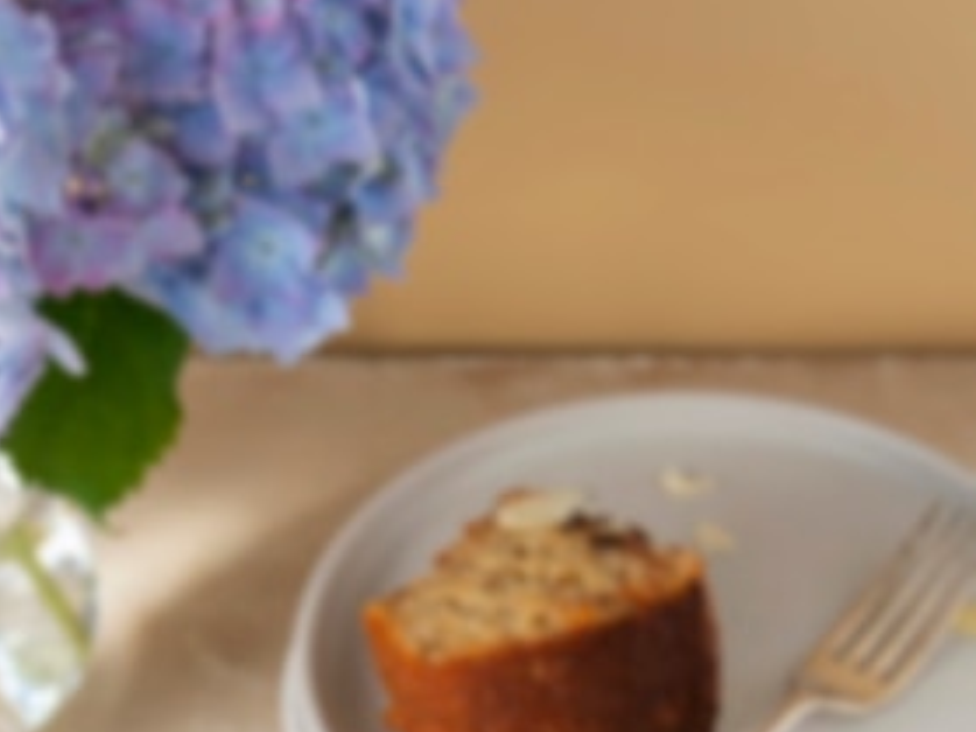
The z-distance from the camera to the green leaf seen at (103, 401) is 115.7 centimeters.
